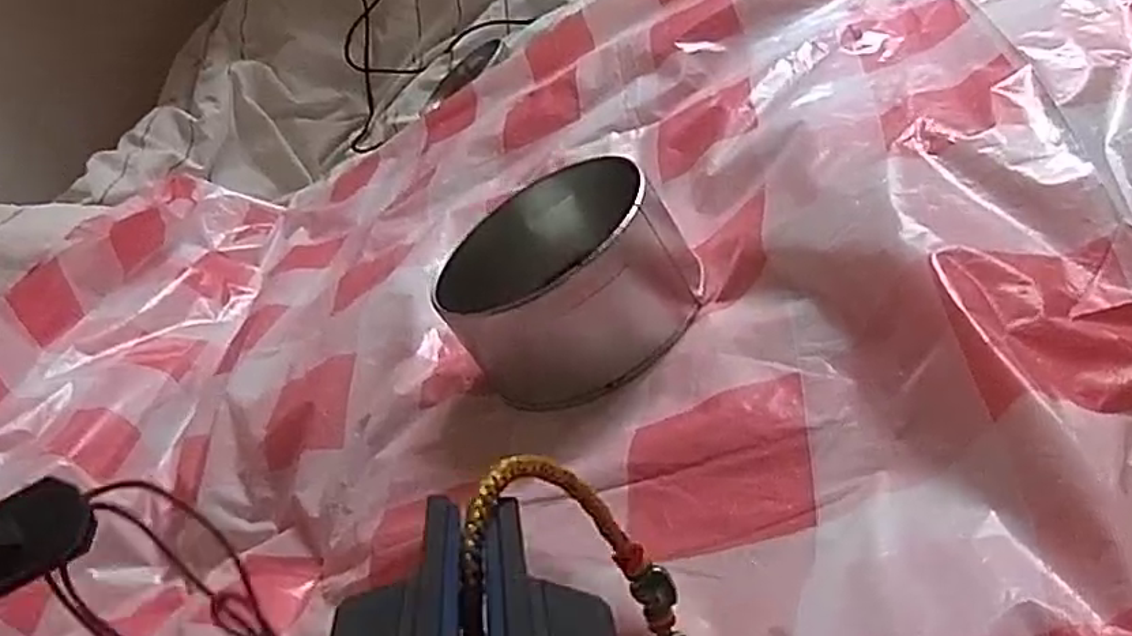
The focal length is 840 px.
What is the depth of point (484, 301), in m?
0.354
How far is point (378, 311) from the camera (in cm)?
44.2
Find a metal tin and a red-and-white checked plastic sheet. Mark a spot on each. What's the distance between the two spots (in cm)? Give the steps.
Metal tin: pixel (578, 277), depth ≈ 28.4 cm
Red-and-white checked plastic sheet: pixel (1099, 431), depth ≈ 14.3 cm
Gap in the image plane ≈ 10.7 cm
Depth gap = 28.4 − 14.3 = 14.1 cm
Total distance = √(gap in the image plane² + depth gap²) = √(10.7² + 14.1²) = 17.7 cm
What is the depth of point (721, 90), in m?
0.408
